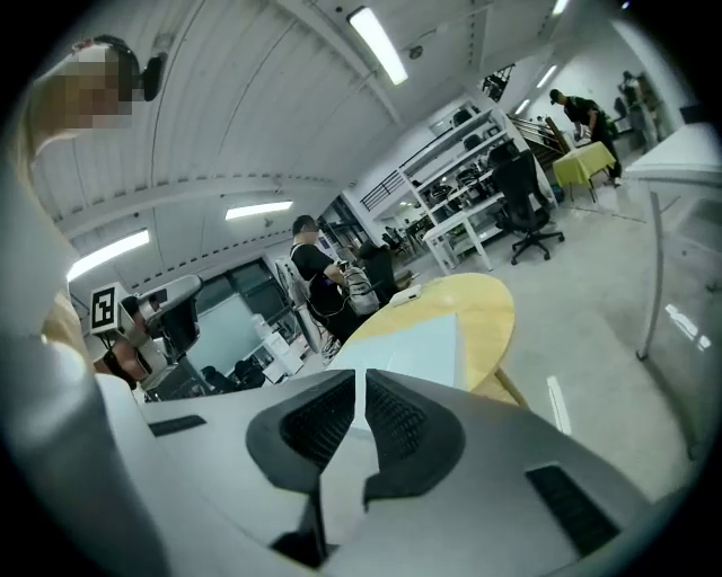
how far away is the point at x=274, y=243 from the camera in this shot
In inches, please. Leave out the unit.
158.4
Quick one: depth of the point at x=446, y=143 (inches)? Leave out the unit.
84.0
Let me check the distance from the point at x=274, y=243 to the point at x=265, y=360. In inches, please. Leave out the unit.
109.2
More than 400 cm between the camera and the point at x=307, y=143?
No.
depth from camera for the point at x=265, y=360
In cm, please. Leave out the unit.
304.4
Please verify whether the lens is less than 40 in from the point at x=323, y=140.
No.
